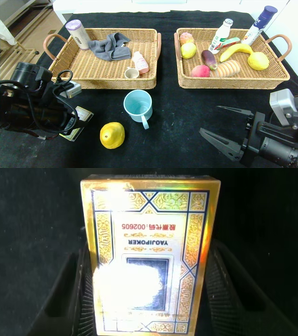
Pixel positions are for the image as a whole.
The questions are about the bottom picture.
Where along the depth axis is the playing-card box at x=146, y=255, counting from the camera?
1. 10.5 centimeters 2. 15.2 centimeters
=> 1
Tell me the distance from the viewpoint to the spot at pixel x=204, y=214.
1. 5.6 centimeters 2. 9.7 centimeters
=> 2
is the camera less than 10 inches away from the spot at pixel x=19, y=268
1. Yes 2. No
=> 1
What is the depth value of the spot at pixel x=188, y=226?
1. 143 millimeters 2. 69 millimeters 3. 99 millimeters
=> 3
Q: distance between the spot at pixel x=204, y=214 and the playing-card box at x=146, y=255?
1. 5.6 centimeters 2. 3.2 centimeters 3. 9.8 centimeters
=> 2
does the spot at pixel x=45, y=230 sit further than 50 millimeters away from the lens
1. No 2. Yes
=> 2
